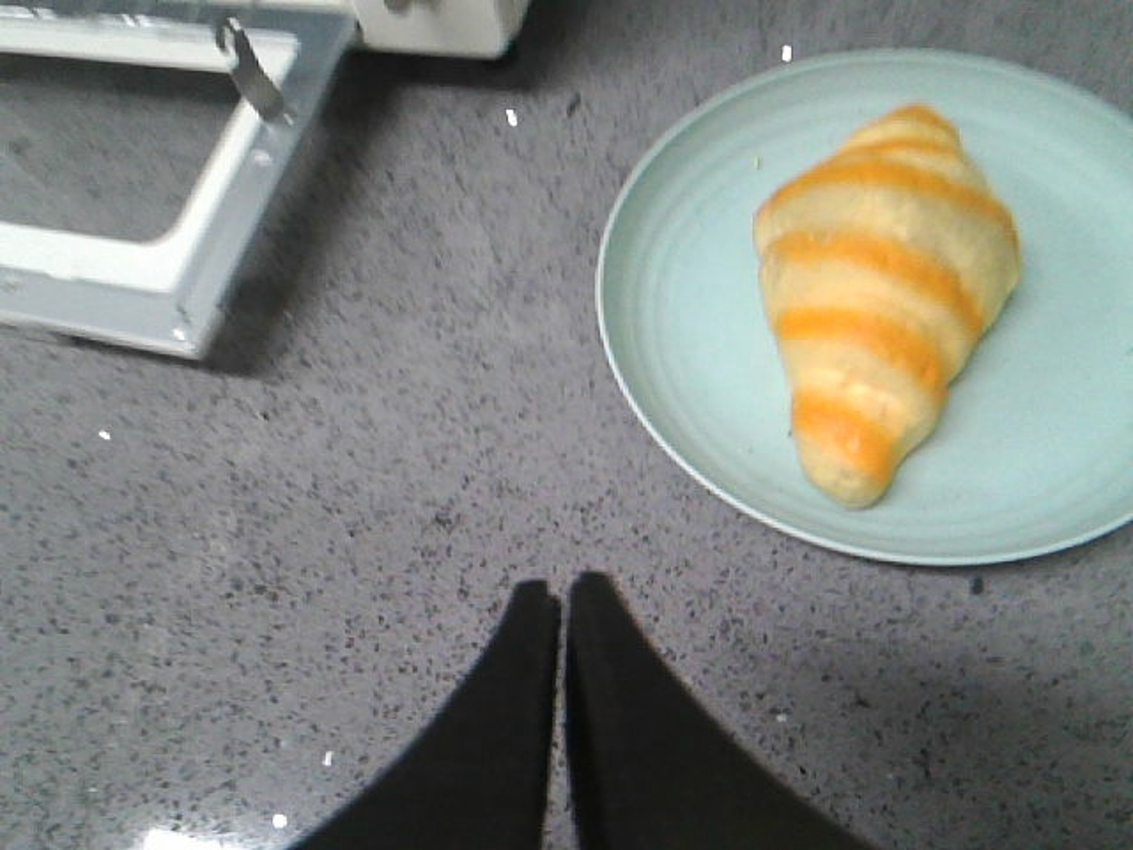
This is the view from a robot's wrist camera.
- gripper opening for the bread (inches): 3
- camera range to the pale green plate (inches): 12
